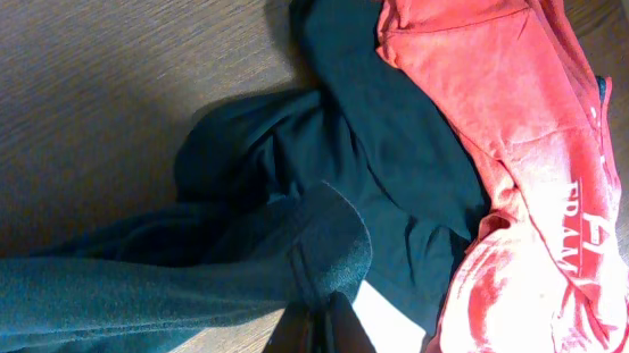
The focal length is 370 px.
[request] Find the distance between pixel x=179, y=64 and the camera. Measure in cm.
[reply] Approximately 29.9 centimeters.
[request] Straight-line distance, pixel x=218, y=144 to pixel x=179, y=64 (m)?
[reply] Approximately 0.075 meters.
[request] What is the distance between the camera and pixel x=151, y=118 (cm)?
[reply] Approximately 30.0 centimeters.
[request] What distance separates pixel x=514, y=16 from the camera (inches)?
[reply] Approximately 12.7 inches.
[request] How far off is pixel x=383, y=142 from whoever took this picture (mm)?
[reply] Approximately 317 millimeters.
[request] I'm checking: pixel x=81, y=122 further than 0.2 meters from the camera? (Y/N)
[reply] Y.
